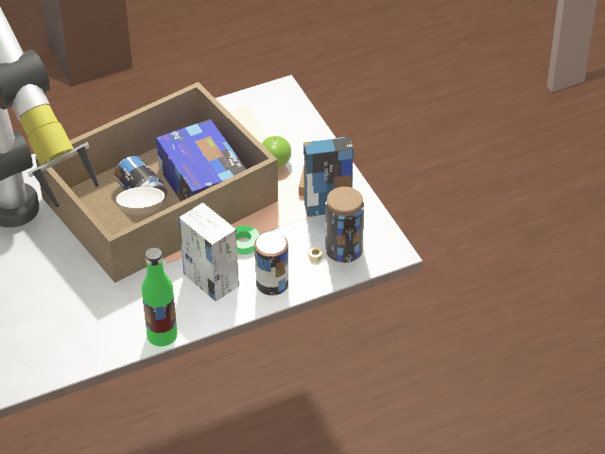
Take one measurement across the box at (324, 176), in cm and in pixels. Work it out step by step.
True size ≈ 10.1 cm
Endpoints: (303, 176), (352, 176)
Apparent size = 352 − 303 = 49 px
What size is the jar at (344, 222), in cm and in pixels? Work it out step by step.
True size ≈ 16.0 cm
Endpoints: (344, 186), (344, 262)
Apparent size = 262 − 186 = 76 px
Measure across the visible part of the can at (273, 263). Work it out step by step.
True size ≈ 6.3 cm
Endpoints: (255, 264), (288, 263)
Apparent size = √((288 − 255)² + (264 − 263)²) = 33 px
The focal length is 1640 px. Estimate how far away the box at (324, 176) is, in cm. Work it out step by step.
Depth = focal length × true size ÷ apparent size = 1640 × 10.1 ÷ 49 = 338.0 cm
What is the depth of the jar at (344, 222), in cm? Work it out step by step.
Depth = focal length × true size ÷ apparent size = 1640 × 16.0 ÷ 76 = 345.3 cm
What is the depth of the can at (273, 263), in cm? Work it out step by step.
Depth = focal length × true size ÷ apparent size = 1640 × 6.3 ÷ 33 = 313.1 cm
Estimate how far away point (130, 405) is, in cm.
412.2
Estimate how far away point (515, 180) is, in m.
4.68
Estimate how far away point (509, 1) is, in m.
5.25
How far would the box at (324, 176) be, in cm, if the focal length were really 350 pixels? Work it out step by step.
Depth = focal length × true size ÷ apparent size = 350 × 10.1 ÷ 49 = 72.1 cm
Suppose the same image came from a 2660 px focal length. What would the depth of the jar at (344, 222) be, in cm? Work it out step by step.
Depth = focal length × true size ÷ apparent size = 2660 × 16.0 ÷ 76 = 560.0 cm
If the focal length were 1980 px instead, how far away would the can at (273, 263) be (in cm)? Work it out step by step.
Depth = focal length × true size ÷ apparent size = 1980 × 6.3 ÷ 33 = 378.0 cm
